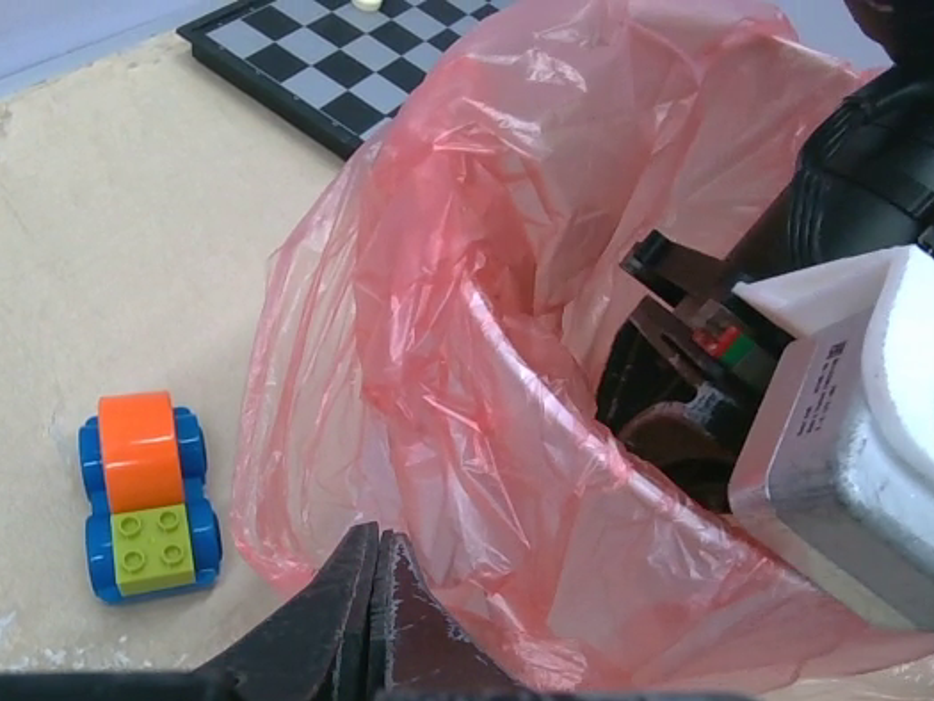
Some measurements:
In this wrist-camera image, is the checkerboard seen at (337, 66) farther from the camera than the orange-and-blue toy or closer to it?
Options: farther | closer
farther
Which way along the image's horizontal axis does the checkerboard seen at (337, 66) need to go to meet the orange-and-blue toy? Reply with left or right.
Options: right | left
left
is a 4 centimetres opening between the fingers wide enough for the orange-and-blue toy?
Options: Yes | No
No
